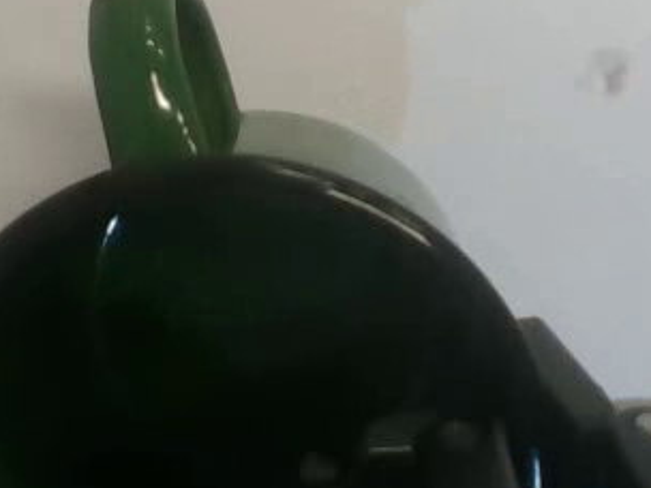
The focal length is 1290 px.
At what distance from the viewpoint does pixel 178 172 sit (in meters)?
0.168

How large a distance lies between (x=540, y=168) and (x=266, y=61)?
0.234 ft

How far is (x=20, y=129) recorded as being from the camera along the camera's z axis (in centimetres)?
32.2

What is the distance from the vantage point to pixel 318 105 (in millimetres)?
315

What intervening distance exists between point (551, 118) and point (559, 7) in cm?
2.7

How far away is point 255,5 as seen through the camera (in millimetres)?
313

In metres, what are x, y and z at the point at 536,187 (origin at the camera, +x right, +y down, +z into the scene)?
(0.051, -0.014, 0.315)

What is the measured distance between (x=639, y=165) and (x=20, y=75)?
15.3cm

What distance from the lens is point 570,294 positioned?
1.046 feet

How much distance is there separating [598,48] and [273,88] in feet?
0.257

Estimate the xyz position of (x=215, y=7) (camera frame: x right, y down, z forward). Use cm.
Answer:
(-2.7, -5.8, 31.3)

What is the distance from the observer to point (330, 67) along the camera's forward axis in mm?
314

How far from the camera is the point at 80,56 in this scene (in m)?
0.318

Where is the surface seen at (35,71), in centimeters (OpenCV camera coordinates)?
(-7.2, -4.3, 31.9)

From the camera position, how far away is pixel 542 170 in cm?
31.5

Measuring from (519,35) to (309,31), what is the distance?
0.050 meters

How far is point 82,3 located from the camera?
1.035 ft

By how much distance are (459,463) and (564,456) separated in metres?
0.025
